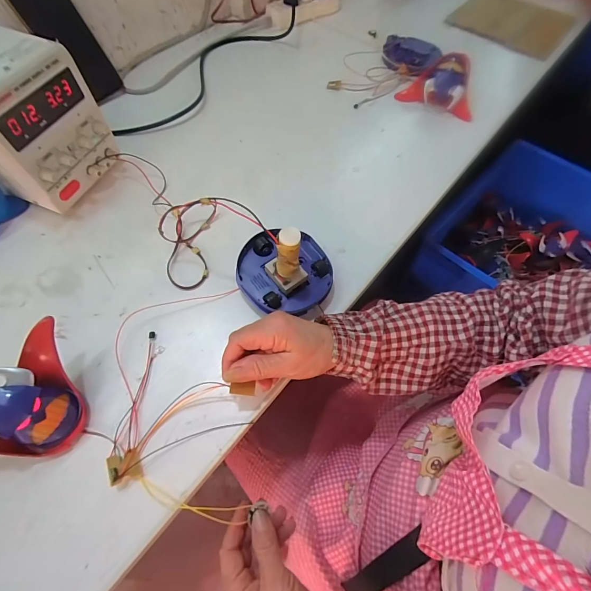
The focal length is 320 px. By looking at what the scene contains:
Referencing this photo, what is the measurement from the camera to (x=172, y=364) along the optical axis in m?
0.349

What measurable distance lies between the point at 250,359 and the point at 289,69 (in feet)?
1.870

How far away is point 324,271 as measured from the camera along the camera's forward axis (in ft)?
1.261

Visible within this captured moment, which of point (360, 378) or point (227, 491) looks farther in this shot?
point (227, 491)

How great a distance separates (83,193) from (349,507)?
1.771 ft

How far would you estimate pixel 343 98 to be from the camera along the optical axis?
57.2cm

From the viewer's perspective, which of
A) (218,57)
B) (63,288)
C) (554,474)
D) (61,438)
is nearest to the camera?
(554,474)

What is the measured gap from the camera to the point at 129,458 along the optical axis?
29.9 cm

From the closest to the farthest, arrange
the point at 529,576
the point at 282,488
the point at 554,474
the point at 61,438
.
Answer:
the point at 529,576, the point at 554,474, the point at 61,438, the point at 282,488

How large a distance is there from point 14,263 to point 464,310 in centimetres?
53.0

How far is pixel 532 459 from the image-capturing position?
0.709 ft

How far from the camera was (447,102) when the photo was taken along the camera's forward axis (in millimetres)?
552

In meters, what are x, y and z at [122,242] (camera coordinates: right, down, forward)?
(-0.225, -0.068, 0.420)

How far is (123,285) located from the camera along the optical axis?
0.388 meters

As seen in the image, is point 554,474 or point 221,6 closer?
point 554,474

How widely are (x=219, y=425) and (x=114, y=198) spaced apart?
34.7cm

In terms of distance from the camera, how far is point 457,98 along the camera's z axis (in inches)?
21.60

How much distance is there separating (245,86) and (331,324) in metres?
0.481

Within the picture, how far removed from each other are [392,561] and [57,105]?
23.75 inches

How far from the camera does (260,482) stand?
477 mm

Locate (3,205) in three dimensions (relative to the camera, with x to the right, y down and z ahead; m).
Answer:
(-0.382, -0.118, 0.424)

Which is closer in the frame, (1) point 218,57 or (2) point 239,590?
(2) point 239,590

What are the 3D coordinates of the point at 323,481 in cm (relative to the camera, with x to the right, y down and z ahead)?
(3.8, 25.4, 44.3)
